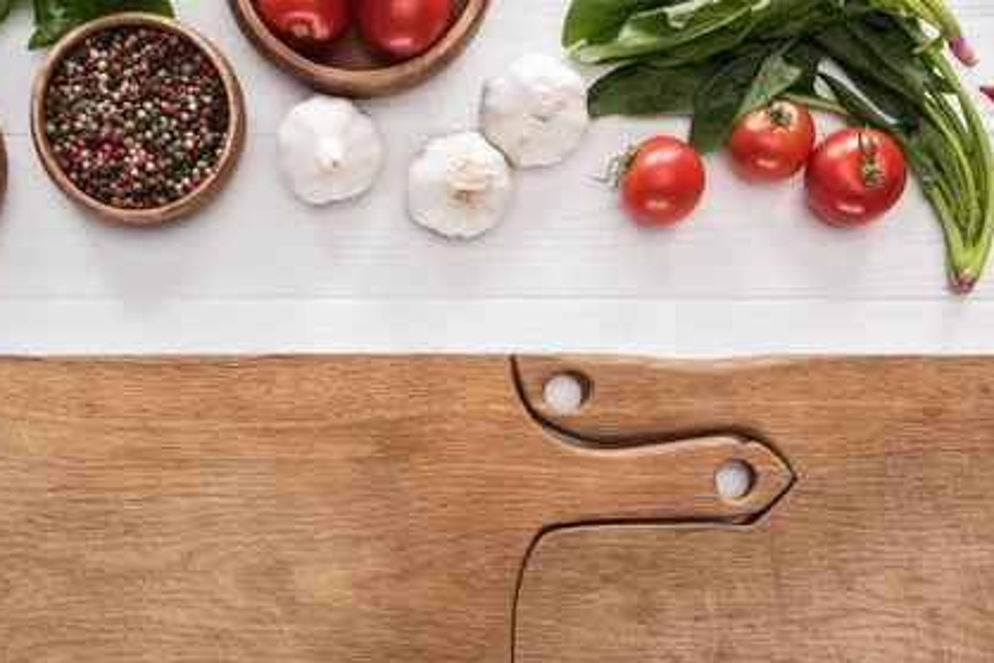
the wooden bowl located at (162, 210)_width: 9.9 cm
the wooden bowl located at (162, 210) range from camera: 80.3 cm
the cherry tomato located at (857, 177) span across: 4.7 cm
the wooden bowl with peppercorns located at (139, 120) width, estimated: 9.9 cm
